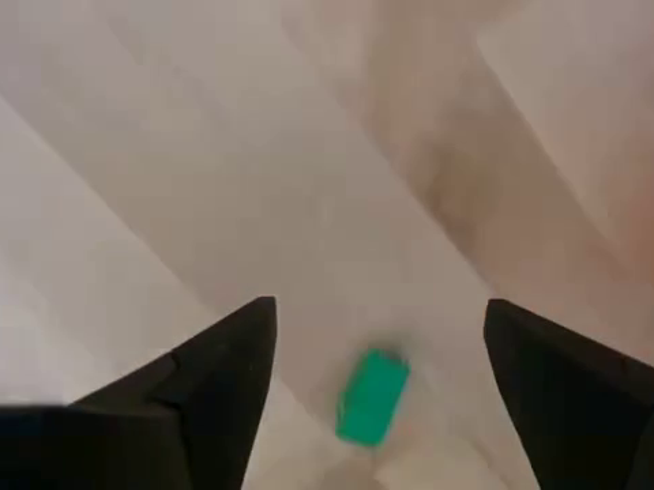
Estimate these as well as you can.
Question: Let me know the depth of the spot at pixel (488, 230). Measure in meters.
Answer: Approximately 0.164 m.

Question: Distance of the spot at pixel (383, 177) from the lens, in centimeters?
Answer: Approximately 16.0 cm.

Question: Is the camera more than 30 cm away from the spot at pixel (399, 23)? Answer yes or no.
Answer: No.

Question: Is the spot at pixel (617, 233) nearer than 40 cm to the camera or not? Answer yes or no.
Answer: Yes.

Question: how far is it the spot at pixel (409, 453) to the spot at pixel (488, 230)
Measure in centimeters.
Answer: Approximately 10.3 cm.

